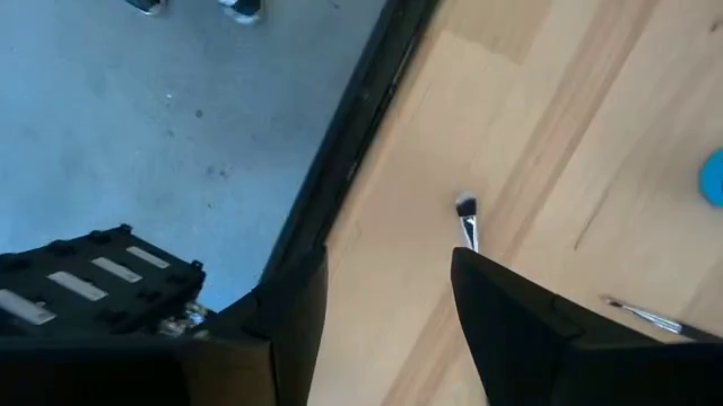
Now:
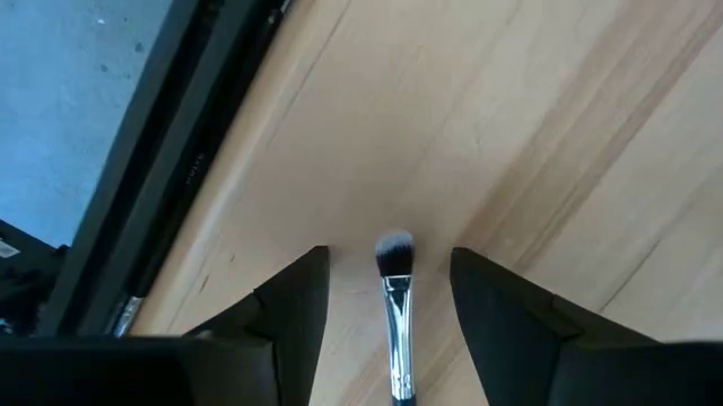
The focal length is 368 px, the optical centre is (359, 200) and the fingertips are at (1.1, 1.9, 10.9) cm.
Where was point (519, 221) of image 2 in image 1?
[531, 180]
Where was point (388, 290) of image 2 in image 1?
[463, 225]
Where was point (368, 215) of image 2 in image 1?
[450, 185]
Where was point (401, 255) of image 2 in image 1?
[470, 204]
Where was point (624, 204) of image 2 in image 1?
[589, 163]
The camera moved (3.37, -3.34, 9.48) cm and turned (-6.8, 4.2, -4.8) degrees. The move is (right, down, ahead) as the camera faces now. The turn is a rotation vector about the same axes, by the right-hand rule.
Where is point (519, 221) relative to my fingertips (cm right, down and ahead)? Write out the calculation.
Match in image 1: (531, 180)
Lens distortion: small
With the camera's turn undone = (531, 180) rotated by (6.8, -4.2, 4.8) degrees = (504, 150)
Disparity in y = 150 − 221 = -71 px
Pixels from centre = 150 − 200 = -50 px
Depth = (focal length × move down − pixels from centre × move ahead) / disparity = (368 × (-3.34) − (-50) × 9.48) / (-71) = (-1229.12 − (-474)) / (-71) = -755.12 / (-71) = 10.6 cm
Right of the camera = (x − centre x) × depth / focal length = (519 − 359) × 10.6 / 368 = 4.6 cm
Down from the camera = (y − centre y) × depth / focal length = (221 − 200) × 10.6 / 368 = 0.6 cm
Offset = (right, down, depth) − fingertips = (4.6, 0.6, 10.6) − (1.1, 1.9, 10.9) = (3.5, -1.3, -0.3) cm
Would closing now pinch that exact spot? maybe
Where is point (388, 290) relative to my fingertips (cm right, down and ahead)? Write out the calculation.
Match in image 1: (463, 225)
Lens distortion: small
With the camera's turn undone = (463, 225) rotated by (6.8, -4.2, 4.8) degrees = (434, 189)
Disparity in y = 189 − 290 = -101 px
Pixels from centre = 189 − 200 = -11 px
Depth = (focal length × move down − pixels from centre × move ahead) / disparity = (368 × (-3.34) − (-11) × 9.48) / (-101) = (-1229.12 − (-104.28)) / (-101) = -1124.84 / (-101) = 11.1 cm
Right of the camera = (x − centre x) × depth / focal length = (388 − 359) × 11.1 / 368 = 0.9 cm
Down from the camera = (y − centre y) × depth / focal length = (290 − 200) × 11.1 / 368 = 2.7 cm
Offset = (right, down, depth) − fingertips = (0.9, 2.7, 11.1) − (1.1, 1.9, 10.9) = (-0.2, 0.8, 0.2) cm
Would closing now pinch that exact spot? yes
